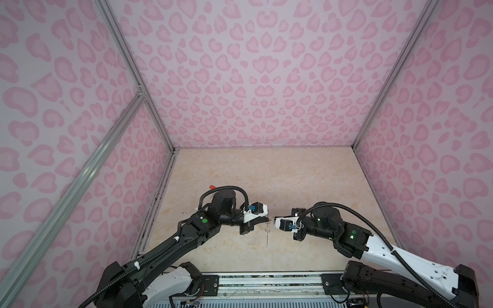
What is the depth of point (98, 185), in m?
0.713
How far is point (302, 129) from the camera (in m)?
1.165
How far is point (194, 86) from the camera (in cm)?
95.1
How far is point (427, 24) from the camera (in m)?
0.731
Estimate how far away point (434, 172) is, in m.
0.739
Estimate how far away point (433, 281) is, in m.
0.427
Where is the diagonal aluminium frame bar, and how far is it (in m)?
(139, 97), 0.900 m
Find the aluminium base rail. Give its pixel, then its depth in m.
(298, 285), 0.759 m
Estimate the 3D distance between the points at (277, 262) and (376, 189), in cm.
70.0
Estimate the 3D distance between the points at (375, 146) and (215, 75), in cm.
94.0
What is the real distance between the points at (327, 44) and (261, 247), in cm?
92.4
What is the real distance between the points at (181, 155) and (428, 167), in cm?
123.1
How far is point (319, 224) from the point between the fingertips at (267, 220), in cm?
20.1
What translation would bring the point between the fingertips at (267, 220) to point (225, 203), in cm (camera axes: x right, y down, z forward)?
-13.6, -8.8, -12.5
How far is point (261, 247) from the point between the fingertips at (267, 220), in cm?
21.9
